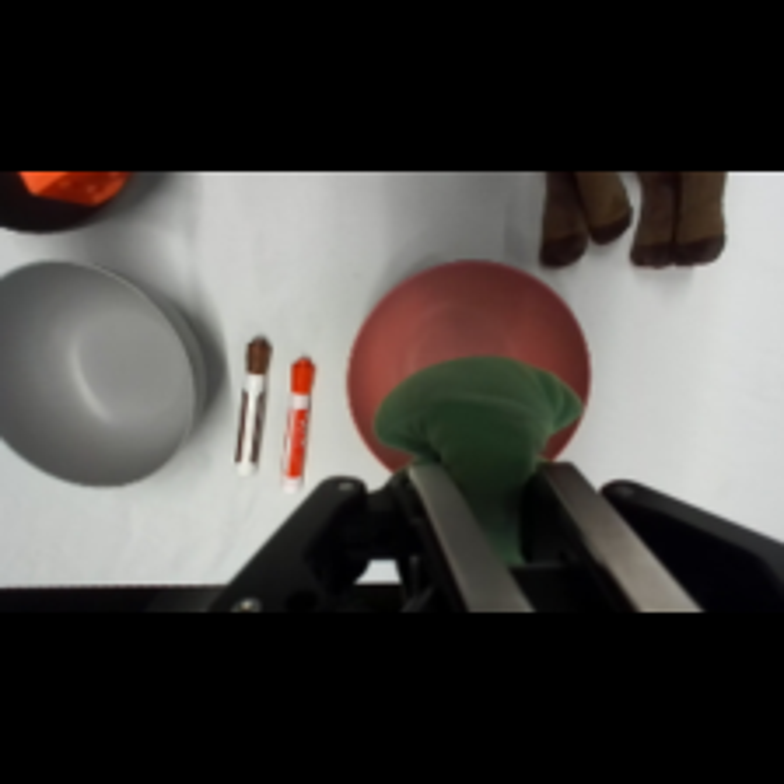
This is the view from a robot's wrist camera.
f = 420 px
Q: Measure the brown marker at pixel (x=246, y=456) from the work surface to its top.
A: 1.5 cm
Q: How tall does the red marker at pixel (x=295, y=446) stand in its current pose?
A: 1.6 cm
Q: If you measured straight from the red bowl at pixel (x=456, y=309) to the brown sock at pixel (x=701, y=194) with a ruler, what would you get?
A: 17.8 cm
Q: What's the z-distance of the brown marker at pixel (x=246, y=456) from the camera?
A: 37.9 cm
